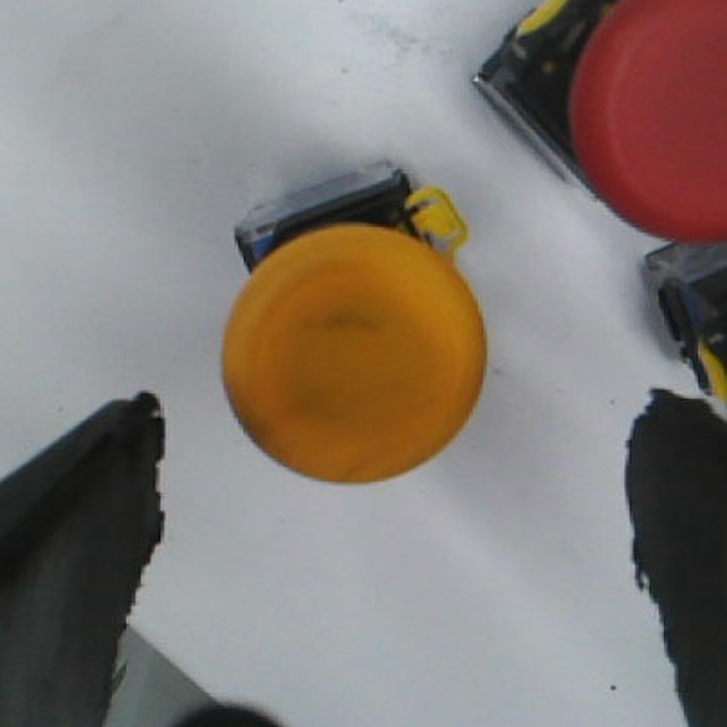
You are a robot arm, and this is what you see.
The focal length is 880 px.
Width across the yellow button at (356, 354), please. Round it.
4 centimeters
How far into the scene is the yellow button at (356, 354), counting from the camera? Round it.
12 centimeters
